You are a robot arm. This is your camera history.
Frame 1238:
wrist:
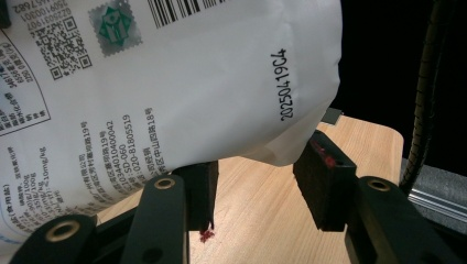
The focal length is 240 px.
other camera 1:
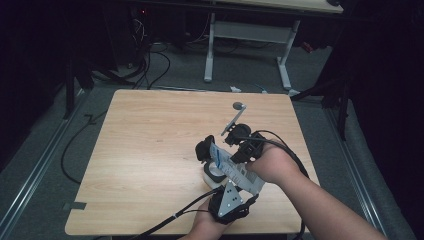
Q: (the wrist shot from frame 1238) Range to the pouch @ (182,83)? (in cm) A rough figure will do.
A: 9
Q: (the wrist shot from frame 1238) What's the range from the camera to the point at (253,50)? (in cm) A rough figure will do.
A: 8
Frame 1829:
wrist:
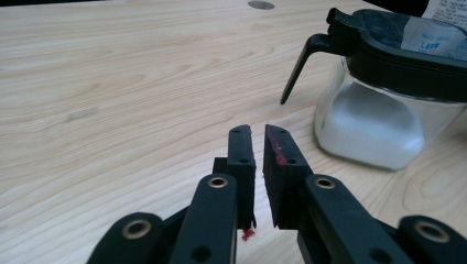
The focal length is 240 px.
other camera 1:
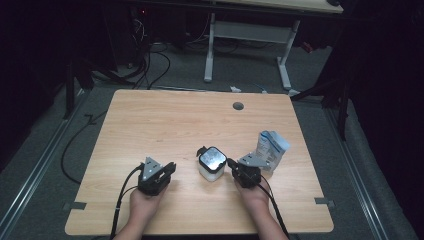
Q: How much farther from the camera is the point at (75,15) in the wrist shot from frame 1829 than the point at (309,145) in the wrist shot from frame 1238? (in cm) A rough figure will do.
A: 24
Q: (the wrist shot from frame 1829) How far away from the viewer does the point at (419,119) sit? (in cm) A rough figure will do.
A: 14
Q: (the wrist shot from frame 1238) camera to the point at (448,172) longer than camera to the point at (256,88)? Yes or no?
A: Yes.
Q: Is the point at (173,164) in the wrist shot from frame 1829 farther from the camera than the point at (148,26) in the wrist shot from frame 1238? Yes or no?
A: Yes.
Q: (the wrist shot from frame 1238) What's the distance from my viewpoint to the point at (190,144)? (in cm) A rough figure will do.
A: 8
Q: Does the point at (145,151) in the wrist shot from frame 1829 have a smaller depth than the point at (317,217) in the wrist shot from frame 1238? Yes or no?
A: No.
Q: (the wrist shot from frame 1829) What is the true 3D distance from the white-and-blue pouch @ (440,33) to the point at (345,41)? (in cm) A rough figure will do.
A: 7
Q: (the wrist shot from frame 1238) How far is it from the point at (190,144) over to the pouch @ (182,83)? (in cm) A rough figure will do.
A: 2
